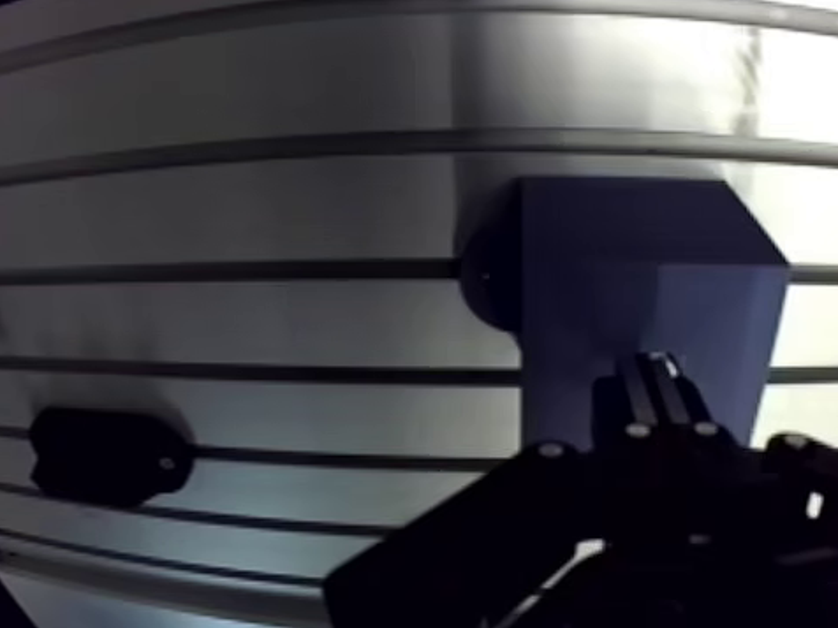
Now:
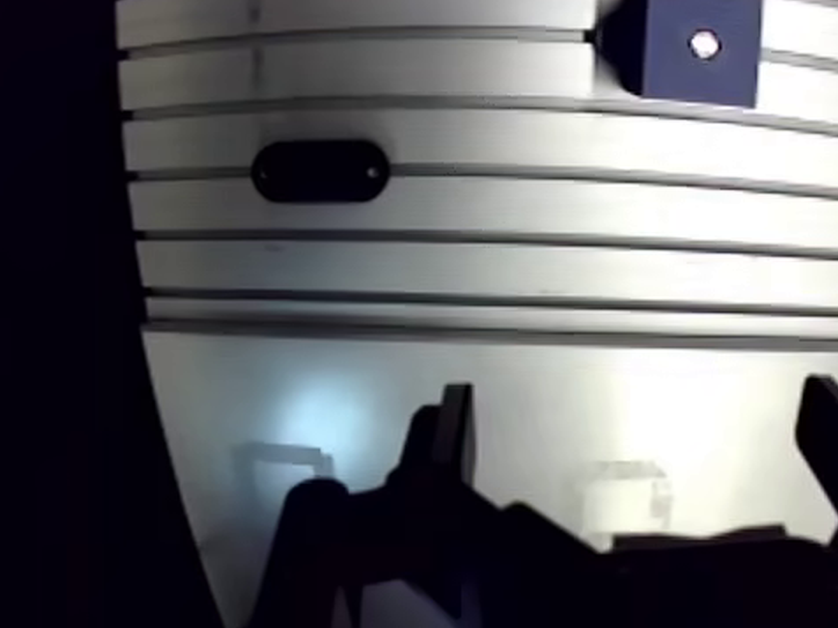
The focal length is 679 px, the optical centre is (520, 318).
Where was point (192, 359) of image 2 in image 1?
[52, 601]
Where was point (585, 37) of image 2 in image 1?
[447, 266]
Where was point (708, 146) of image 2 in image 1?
hidden
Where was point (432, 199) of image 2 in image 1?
[257, 487]
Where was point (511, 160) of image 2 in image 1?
[348, 449]
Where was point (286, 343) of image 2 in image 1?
[138, 607]
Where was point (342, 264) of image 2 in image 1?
[173, 540]
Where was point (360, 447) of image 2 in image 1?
out of view
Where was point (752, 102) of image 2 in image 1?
hidden
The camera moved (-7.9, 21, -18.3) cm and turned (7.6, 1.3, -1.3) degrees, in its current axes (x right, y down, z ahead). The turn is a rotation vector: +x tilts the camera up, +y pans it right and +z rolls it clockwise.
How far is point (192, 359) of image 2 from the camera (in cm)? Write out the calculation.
In image 1: (52, 601)
Lens distortion: too large to triangulate
Depth by eye ≈ 51.9 cm
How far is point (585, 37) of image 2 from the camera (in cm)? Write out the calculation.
In image 1: (447, 266)
Lens distortion: too large to triangulate
Depth by eye ≈ 44.4 cm
